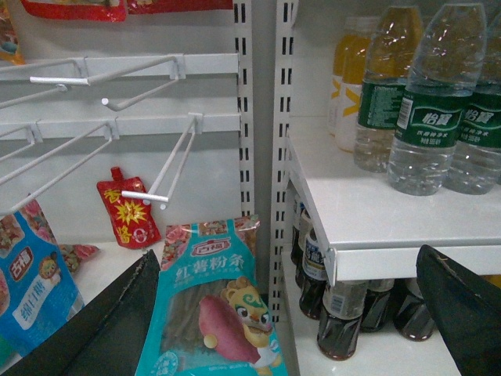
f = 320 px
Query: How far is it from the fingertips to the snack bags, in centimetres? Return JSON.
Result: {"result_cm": 40.7}
